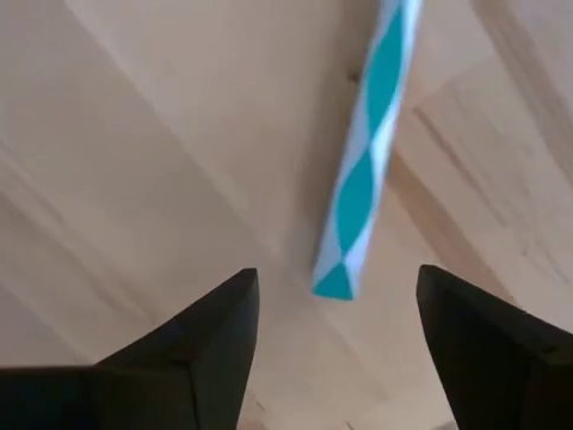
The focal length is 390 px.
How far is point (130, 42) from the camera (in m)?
0.107
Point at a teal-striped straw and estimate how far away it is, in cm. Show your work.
Location: (356, 197)
Endpoints: (347, 142), (389, 152)
Size in the image = sqrt((389 - 347)**2 + (152 - 142)**2) = 43 px
Physical size ~ 1.1 cm
Distance = focal length * physical size / size in the image = 390 * 1.1 / 43 = 10.0 cm
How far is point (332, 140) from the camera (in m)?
0.114
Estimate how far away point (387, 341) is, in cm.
13.9
